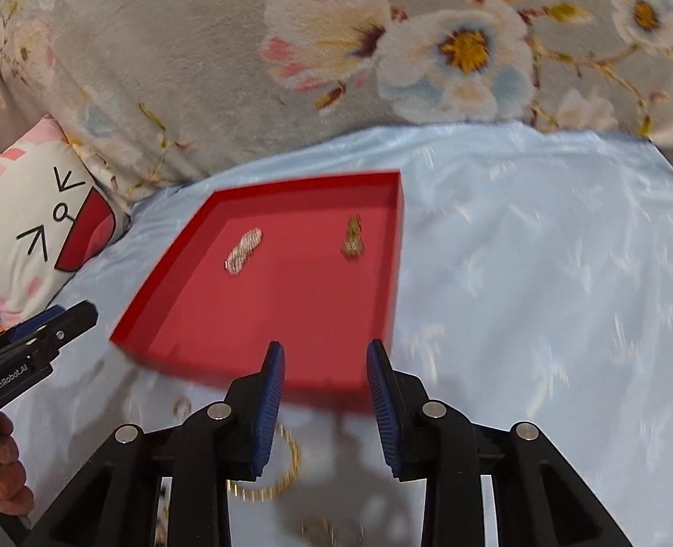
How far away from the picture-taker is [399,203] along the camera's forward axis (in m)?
0.283

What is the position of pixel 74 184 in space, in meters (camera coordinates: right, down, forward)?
(-0.511, -0.176, 0.439)

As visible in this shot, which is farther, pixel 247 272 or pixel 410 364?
pixel 247 272

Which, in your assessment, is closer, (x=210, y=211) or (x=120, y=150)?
(x=210, y=211)

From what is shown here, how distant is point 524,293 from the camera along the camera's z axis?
228 mm

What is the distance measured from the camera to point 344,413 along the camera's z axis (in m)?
0.202

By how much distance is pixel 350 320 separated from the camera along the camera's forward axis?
257 millimetres

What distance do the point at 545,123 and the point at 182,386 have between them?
0.573m

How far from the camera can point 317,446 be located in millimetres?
188

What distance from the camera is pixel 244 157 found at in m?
0.485

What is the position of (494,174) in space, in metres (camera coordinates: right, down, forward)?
(0.181, -0.112, 0.317)

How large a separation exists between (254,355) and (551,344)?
0.781ft

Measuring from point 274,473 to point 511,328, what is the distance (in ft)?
0.658

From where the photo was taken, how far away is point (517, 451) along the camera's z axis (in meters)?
0.059

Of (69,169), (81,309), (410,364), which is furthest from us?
(69,169)

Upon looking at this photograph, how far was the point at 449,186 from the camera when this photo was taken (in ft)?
1.078

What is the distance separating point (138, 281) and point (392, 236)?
1.107ft

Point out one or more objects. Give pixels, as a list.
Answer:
- gold bangle (280, 471)
